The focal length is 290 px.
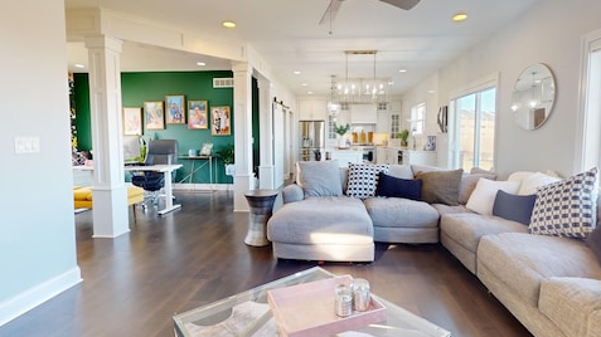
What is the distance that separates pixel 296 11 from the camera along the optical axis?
326cm

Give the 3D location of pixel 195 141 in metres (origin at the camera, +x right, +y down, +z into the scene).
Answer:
(-2.31, -0.62, 6.71)

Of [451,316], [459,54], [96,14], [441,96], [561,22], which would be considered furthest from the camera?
[441,96]

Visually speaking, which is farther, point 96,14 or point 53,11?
point 96,14

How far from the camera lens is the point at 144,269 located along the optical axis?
282 centimetres

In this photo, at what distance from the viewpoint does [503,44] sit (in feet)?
12.2

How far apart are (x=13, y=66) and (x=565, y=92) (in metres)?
4.59

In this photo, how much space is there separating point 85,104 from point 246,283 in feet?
22.0

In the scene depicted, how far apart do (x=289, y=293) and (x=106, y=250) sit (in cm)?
262

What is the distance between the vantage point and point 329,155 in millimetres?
8742

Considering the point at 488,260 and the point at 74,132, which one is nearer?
the point at 488,260

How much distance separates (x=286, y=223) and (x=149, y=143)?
4.26 meters

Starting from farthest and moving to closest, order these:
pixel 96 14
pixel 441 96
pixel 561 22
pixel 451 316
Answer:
pixel 441 96 > pixel 96 14 > pixel 561 22 > pixel 451 316

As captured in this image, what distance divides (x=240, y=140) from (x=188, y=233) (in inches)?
66.0

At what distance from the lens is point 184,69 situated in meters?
6.36

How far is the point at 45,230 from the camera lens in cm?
236

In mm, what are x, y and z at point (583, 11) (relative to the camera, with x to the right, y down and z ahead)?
(2550, -1410, 2440)

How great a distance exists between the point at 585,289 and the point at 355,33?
141 inches

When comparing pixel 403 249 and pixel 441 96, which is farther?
pixel 441 96

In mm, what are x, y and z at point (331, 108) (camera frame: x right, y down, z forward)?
(1034, -1923, 9255)

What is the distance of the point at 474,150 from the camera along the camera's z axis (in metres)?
4.88

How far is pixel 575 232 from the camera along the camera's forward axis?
206cm

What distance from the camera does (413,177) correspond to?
3.85 meters
